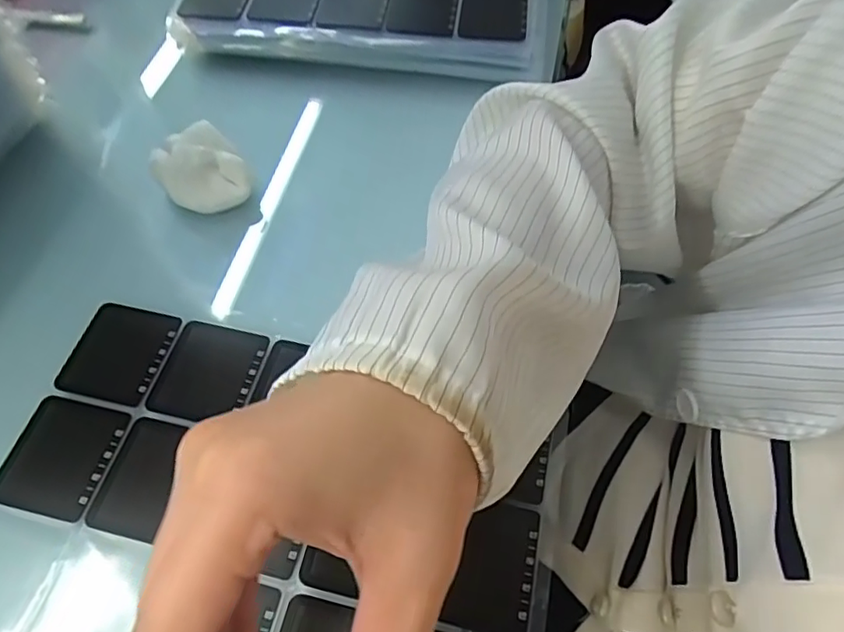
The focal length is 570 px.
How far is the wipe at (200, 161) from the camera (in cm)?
35.3
